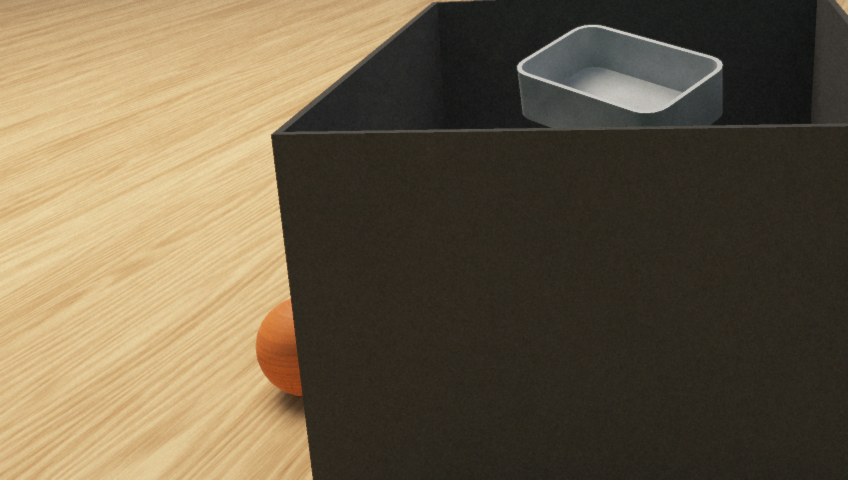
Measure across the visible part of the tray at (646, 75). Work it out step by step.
True span ≈ 13.2 cm
Endpoints: (518, 77), (722, 74)
Apparent span = √((722 - 518)² + (77 - 74)²) = 204 px
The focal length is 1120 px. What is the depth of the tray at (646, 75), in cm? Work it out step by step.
Distance from the camera = focal length · true span / apparent span = 1120 · 13.2 / 204 = 72.5 cm
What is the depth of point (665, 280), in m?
0.523
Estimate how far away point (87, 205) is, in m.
1.190
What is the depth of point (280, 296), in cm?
91.8
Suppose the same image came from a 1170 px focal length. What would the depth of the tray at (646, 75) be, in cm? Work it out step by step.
Distance from the camera = focal length · true span / apparent span = 1170 · 13.2 / 204 = 75.7 cm
